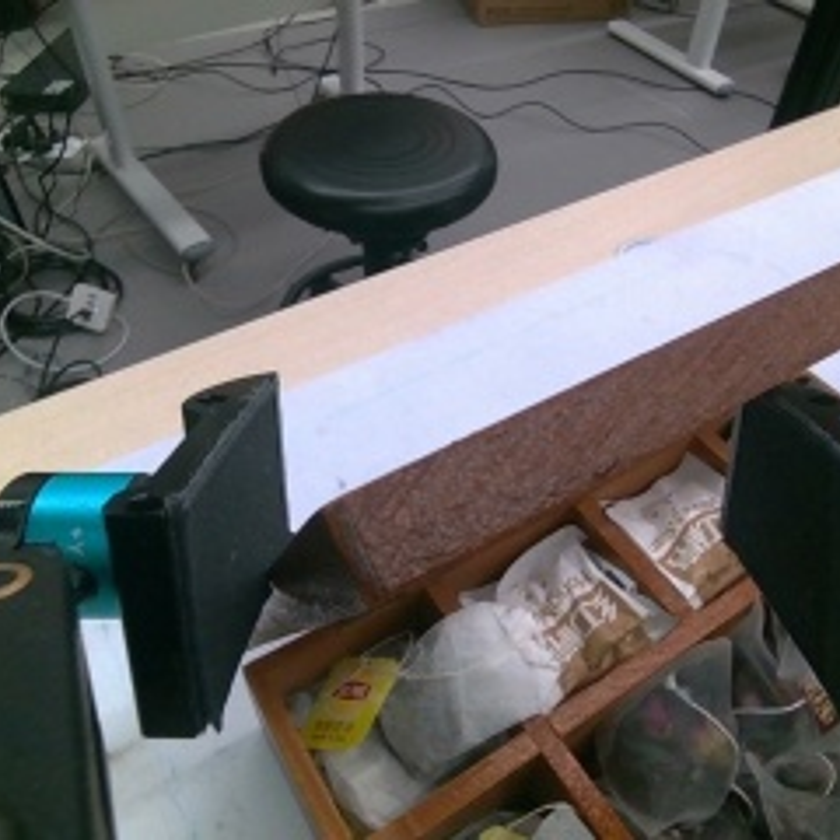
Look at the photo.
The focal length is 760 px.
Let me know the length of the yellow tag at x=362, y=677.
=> 0.028 m
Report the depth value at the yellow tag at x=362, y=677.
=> 0.235 m
